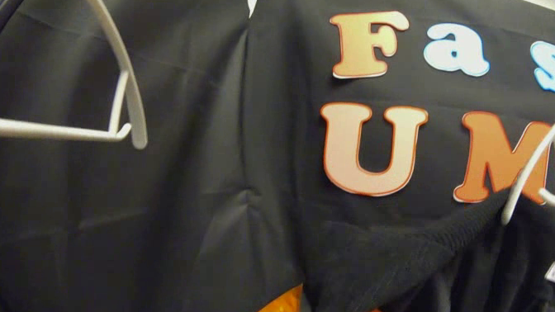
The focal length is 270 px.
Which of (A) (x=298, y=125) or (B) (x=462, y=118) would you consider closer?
(B) (x=462, y=118)

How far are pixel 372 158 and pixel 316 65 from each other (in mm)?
411

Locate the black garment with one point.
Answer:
[385,260]

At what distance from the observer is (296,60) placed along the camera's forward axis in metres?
0.910

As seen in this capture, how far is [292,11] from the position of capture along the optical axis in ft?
3.229

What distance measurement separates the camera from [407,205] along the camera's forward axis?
2.353ft

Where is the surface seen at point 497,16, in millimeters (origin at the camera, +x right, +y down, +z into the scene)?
(903, -712, 677)

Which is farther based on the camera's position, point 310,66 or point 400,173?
point 310,66

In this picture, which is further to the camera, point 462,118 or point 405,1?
point 405,1

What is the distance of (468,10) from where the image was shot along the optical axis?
730mm

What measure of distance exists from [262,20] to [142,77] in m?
0.699

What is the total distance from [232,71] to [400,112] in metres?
0.597

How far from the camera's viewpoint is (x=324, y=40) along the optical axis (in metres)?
0.876

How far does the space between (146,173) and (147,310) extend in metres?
0.384

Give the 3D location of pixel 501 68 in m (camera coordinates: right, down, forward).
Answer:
(0.777, -0.371, 0.637)

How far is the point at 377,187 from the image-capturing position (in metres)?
0.743

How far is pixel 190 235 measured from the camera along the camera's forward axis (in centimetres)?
67.8

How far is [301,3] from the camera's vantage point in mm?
984
